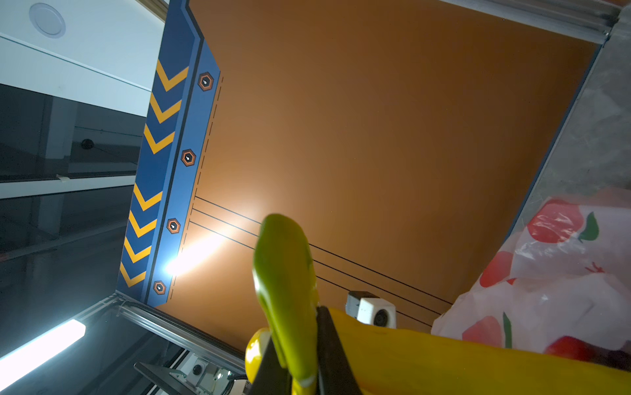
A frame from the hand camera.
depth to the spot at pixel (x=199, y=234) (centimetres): 64.3
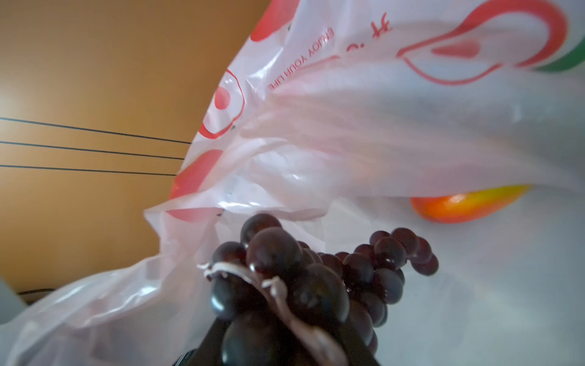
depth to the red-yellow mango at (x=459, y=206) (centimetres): 15.5
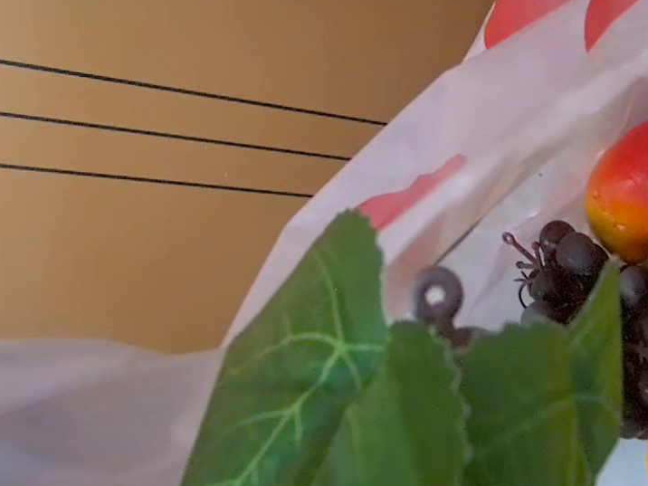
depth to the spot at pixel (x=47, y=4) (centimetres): 44.8
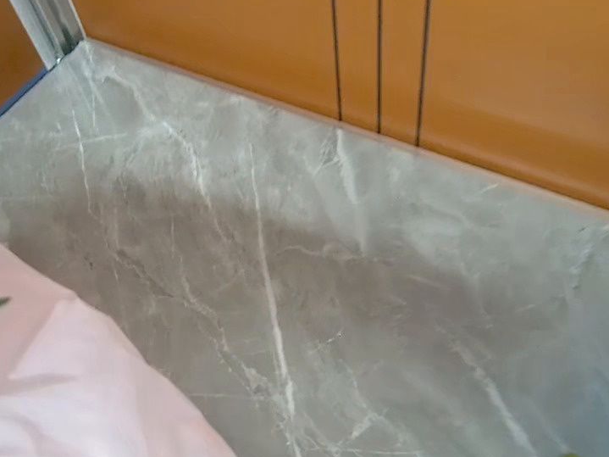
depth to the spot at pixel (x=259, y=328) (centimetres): 37.7
